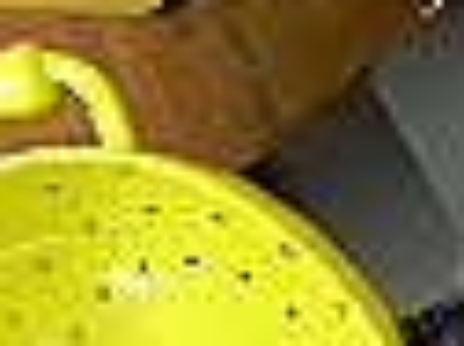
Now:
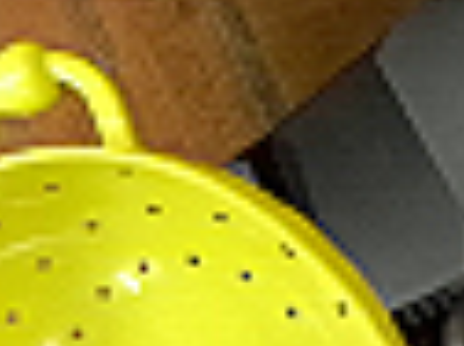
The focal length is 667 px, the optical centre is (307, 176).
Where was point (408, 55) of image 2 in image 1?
[401, 75]
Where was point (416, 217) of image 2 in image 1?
[411, 234]
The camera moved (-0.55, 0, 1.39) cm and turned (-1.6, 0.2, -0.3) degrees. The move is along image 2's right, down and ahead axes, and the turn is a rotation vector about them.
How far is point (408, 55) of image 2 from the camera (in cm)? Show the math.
Same point in image 1: (401, 75)
Lens distortion: small
Corrected for the turn = (401, 75) rotated by (1.6, -0.2, 0.3) degrees = (400, 56)
Parallax in x = 400 − 408 = -8 px, too small to triangulate
Estimated depth ≈ 58.2 cm
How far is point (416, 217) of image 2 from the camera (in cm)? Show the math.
Same point in image 1: (411, 234)
Lens distortion: small
Corrected for the turn = (411, 234) rotated by (1.6, -0.2, 0.3) degrees = (408, 216)
Parallax in x = 408 − 416 = -8 px, too small to triangulate
Estimated depth ≈ 63.0 cm
